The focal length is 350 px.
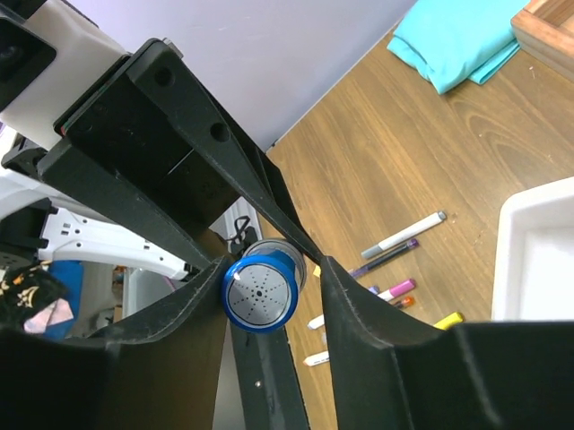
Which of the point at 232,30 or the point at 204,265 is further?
the point at 232,30

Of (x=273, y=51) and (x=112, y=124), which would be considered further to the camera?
(x=273, y=51)

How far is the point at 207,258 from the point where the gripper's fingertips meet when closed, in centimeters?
3.9

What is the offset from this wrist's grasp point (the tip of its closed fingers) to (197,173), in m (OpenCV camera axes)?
(-0.046, -0.044, 0.050)

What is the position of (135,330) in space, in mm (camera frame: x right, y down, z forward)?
(-33, 24, 75)

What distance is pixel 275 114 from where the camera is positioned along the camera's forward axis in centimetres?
73.8

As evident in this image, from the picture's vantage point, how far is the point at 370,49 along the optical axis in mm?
628

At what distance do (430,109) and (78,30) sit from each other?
462 millimetres

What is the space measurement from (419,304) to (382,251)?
0.086 m

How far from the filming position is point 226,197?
0.220m

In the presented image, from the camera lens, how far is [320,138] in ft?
2.123

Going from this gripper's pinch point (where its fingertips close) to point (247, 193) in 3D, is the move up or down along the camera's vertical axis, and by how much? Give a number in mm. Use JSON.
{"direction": "up", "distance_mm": 31}

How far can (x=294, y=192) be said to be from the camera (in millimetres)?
651

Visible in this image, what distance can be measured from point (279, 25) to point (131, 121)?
52.4 centimetres

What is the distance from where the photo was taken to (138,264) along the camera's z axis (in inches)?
20.32

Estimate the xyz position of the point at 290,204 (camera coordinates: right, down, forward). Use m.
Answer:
(0.000, -0.007, 0.205)

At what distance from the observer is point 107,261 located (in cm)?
49.5

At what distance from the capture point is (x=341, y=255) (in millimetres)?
528

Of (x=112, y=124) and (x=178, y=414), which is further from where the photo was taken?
(x=112, y=124)

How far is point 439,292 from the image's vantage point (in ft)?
1.349

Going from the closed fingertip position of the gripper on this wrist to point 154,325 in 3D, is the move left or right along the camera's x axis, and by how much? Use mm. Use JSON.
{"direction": "left", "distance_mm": 24}

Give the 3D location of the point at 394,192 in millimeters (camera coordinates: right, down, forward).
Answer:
(148, -35, 498)

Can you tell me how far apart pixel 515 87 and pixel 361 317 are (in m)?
0.464

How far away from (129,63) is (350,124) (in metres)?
0.494

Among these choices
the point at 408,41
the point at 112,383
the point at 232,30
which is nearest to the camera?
the point at 112,383

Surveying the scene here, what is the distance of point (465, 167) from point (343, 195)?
0.187 meters

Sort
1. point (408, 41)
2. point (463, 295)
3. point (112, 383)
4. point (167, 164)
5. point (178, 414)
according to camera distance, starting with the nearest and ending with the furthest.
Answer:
point (112, 383)
point (178, 414)
point (167, 164)
point (463, 295)
point (408, 41)
